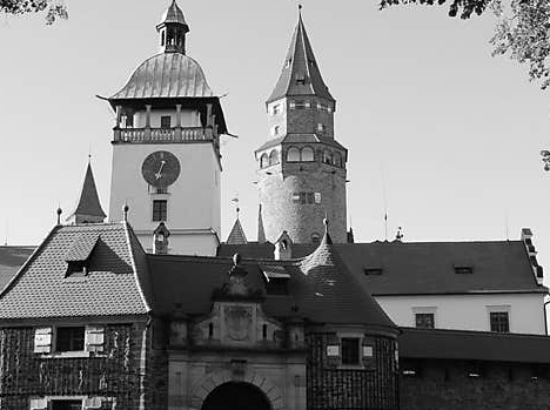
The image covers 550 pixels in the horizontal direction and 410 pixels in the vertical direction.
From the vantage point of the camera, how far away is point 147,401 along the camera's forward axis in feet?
97.9

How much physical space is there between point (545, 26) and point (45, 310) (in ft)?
64.2

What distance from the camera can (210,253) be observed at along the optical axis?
59.5 metres

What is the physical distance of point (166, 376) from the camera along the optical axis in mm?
30334

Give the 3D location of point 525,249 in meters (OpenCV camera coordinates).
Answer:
(13.69, 2.44, 56.69)

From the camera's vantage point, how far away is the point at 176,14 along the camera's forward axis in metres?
69.8

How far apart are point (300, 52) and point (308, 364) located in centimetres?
4858

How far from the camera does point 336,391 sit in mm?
31285

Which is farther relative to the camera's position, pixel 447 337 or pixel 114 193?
pixel 114 193

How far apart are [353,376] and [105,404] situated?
742cm

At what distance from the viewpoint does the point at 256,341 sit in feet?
102

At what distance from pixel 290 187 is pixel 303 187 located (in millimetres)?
894

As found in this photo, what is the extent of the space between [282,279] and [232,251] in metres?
25.5

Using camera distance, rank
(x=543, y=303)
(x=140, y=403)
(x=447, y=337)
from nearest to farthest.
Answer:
1. (x=140, y=403)
2. (x=447, y=337)
3. (x=543, y=303)

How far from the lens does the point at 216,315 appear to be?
3127 centimetres

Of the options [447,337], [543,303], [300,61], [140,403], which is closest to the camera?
[140,403]

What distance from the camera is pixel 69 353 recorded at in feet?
101

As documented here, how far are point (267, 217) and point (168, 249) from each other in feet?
51.3

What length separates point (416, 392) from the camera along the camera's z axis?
35.1 metres

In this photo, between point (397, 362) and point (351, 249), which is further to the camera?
point (351, 249)

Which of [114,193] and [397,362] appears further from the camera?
[114,193]

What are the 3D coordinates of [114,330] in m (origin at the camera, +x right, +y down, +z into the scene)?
(-4.67, 3.66, 30.57)

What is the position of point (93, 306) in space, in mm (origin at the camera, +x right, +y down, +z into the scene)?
(-5360, 2987, 31044)
